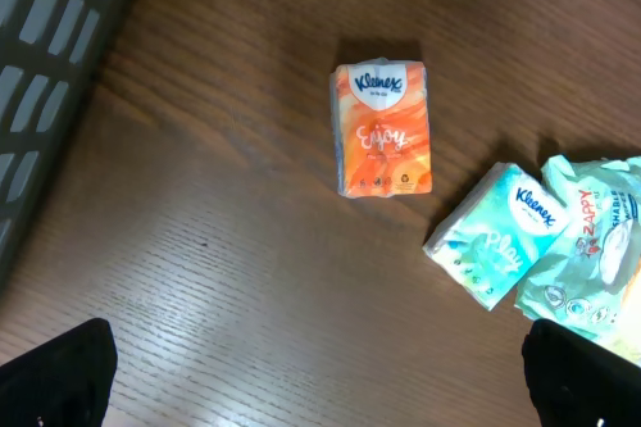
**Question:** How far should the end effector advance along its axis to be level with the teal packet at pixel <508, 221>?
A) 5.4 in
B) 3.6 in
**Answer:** A

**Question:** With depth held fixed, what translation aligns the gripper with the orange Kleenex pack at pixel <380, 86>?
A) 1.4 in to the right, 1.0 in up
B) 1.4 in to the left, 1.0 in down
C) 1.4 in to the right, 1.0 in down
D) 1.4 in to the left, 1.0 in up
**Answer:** A

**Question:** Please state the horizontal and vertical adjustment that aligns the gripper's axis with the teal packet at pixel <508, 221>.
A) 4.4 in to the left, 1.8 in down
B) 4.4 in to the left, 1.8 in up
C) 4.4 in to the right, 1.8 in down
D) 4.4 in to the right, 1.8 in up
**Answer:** C

